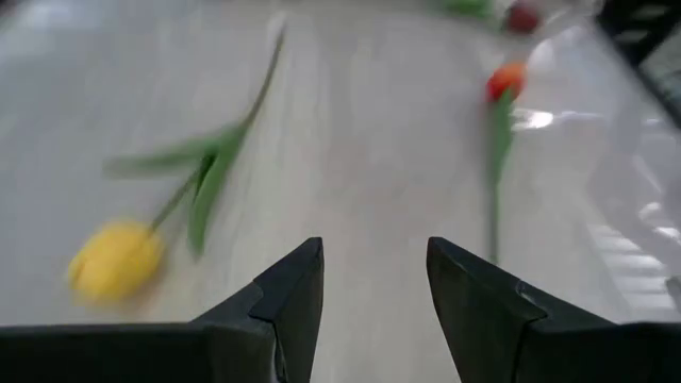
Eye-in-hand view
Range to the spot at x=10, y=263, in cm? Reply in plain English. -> The distance from the camera to the spot at x=10, y=263 is 21.0 cm.
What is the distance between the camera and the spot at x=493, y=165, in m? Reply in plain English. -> The camera sees the spot at x=493, y=165 at a depth of 0.297 m.
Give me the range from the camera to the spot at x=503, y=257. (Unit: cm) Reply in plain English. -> The spot at x=503, y=257 lies at roughly 24.5 cm from the camera.
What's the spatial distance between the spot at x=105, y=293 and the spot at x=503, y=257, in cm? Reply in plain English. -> A straight line from the spot at x=105, y=293 to the spot at x=503, y=257 would be 24.9 cm long.
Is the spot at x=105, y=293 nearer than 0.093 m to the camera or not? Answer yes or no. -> No
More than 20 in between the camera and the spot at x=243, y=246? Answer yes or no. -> No
